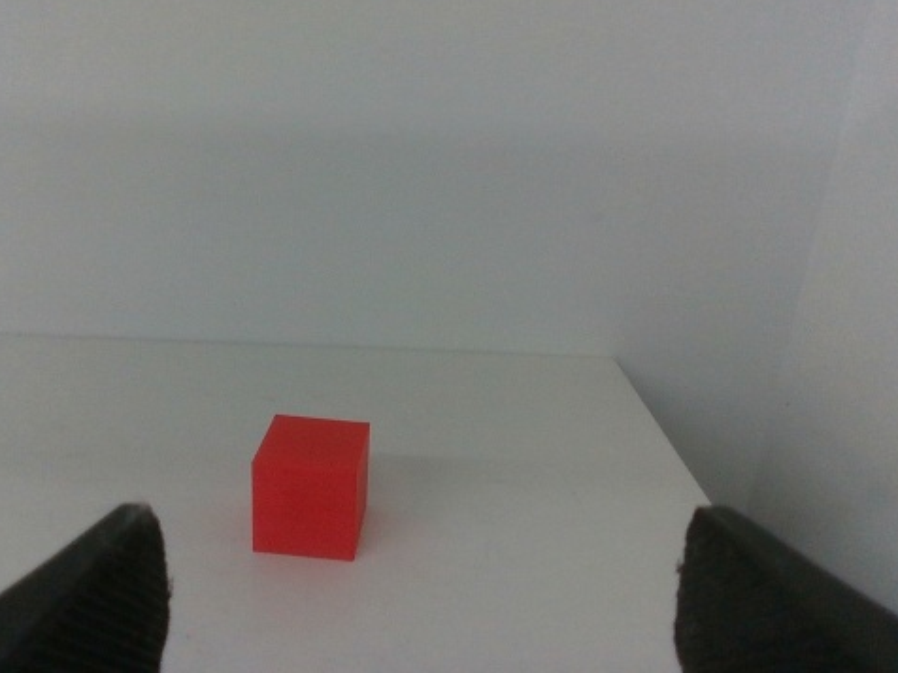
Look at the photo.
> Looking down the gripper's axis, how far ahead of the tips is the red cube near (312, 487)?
25.4 cm.
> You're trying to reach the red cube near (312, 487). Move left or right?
Left.
